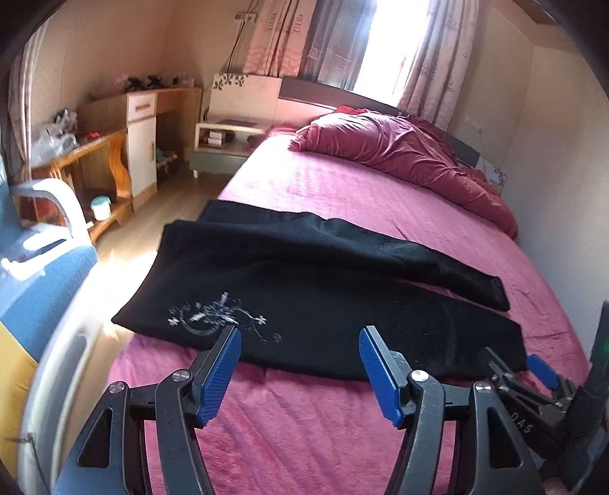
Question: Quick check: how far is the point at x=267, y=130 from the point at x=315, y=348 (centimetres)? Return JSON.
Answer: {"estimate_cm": 158.2}

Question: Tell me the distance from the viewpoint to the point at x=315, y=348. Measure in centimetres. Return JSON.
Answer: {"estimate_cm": 28.3}

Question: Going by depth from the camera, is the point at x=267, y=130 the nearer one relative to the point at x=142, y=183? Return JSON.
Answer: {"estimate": false}

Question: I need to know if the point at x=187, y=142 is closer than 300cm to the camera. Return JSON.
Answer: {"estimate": true}

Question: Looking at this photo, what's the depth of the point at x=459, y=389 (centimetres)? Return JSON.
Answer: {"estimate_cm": 6.4}

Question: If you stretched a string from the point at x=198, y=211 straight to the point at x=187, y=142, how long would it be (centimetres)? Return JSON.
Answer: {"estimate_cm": 94.6}

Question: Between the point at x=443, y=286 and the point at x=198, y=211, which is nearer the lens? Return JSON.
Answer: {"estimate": "point at x=443, y=286"}

